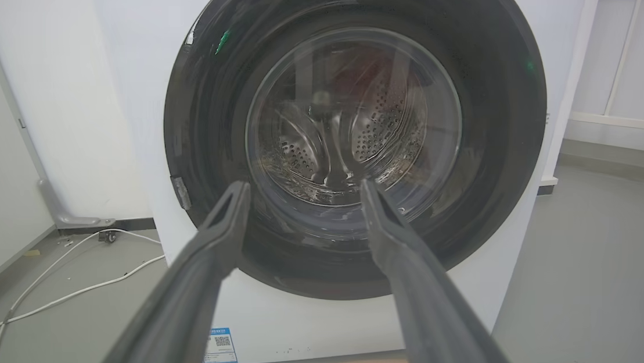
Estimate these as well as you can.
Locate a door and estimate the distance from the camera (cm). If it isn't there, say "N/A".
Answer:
(499, 145), 39 centimetres
